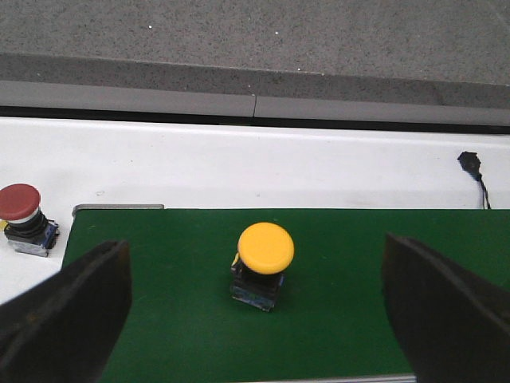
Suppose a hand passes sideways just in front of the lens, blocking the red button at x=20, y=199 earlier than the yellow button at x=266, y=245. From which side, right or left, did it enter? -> left
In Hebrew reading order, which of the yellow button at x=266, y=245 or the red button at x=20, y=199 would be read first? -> the yellow button
